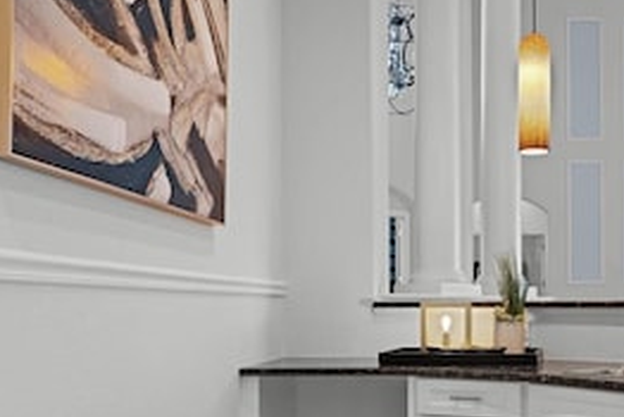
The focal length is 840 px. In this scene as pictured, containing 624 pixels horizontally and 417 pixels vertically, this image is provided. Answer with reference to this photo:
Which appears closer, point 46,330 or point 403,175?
point 46,330

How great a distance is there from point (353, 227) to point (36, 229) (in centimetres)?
214

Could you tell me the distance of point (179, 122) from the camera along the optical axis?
8.92ft

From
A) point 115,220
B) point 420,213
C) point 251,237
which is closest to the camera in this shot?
point 115,220

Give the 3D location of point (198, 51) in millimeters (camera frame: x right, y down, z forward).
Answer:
(-339, -492, 2905)

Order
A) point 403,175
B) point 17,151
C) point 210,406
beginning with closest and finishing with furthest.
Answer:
point 17,151
point 210,406
point 403,175

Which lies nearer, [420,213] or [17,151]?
[17,151]

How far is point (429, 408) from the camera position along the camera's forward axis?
3.19 metres

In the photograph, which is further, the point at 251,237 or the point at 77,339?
the point at 251,237

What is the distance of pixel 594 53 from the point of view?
26.6 feet

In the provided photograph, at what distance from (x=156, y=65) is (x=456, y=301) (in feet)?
5.66

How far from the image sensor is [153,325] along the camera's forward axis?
2.55m

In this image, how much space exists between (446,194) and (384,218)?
0.56 m

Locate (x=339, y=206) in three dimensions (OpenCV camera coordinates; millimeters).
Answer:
(139, -6, 4003)

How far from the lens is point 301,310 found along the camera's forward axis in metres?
4.02

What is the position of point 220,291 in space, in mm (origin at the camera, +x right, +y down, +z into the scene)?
(-313, 305, 3124)

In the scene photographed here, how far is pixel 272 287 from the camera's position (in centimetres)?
377

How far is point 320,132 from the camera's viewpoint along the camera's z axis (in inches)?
160

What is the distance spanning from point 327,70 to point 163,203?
1.71 meters

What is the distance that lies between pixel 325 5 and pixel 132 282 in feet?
7.03

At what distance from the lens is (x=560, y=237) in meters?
7.88

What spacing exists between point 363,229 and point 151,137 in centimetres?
164

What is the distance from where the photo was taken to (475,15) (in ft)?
28.3
